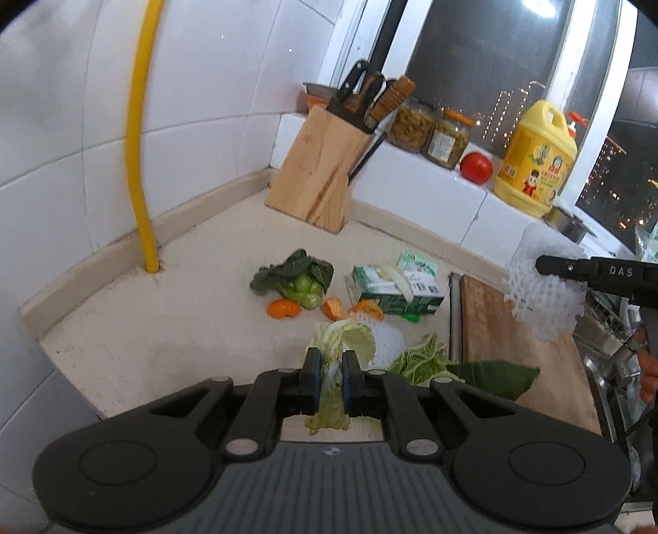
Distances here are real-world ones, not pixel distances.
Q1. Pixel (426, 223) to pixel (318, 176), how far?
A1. 0.249 m

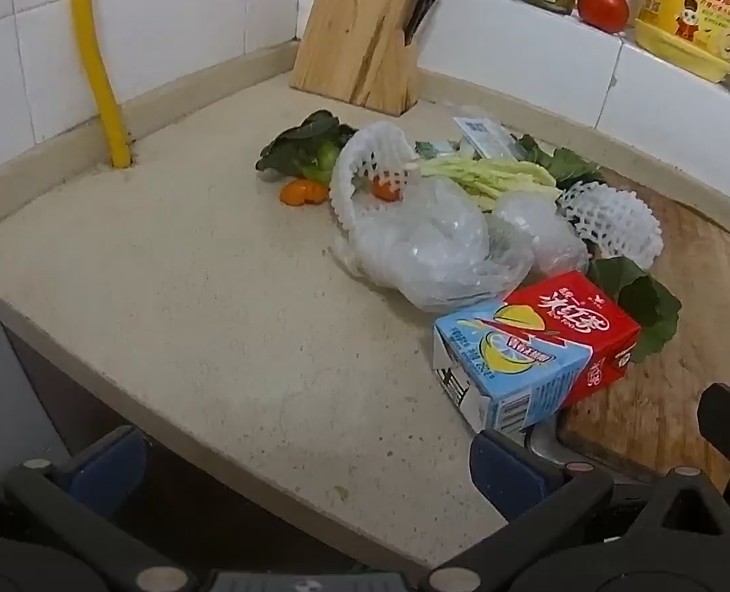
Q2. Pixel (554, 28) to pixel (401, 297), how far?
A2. 0.448 m

